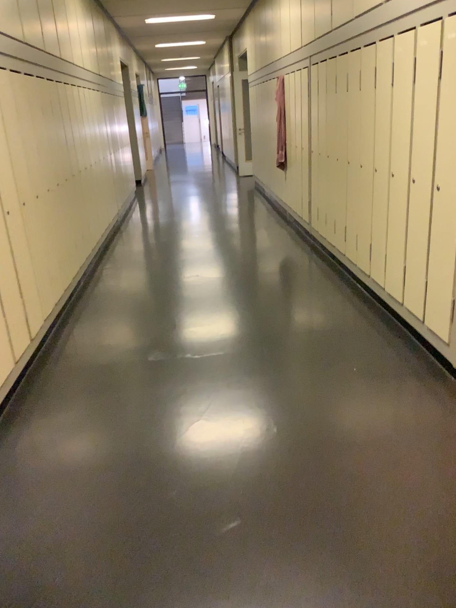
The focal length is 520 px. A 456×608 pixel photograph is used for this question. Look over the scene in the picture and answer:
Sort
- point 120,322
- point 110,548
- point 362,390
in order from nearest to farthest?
point 110,548
point 362,390
point 120,322

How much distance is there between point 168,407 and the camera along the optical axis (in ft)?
8.89

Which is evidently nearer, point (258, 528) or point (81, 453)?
point (258, 528)

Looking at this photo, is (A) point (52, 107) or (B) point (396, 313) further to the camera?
(A) point (52, 107)

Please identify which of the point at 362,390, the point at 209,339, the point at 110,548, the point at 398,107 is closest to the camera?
the point at 110,548

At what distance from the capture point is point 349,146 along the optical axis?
157 inches

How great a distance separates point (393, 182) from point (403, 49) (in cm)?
74

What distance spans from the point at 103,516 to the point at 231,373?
1198 millimetres

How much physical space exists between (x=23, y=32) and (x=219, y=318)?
2.48m

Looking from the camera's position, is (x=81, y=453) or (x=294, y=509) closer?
(x=294, y=509)

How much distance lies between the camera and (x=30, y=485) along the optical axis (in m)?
2.20

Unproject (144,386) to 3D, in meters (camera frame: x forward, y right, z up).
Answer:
(2.94, -0.47, -0.46)

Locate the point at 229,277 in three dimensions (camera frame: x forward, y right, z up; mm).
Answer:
(4623, 10, 241)

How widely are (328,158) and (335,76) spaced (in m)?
0.68

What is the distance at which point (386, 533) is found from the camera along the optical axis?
183 cm

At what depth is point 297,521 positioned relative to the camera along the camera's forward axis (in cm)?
191

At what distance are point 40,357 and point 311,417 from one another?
1.83 metres

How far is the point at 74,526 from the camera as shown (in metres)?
1.96

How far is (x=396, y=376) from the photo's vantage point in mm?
2838

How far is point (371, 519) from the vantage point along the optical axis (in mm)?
1895

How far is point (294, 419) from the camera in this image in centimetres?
252

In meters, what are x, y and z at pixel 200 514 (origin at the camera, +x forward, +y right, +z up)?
(1.98, -0.11, -0.80)

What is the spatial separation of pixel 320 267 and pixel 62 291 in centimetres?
224
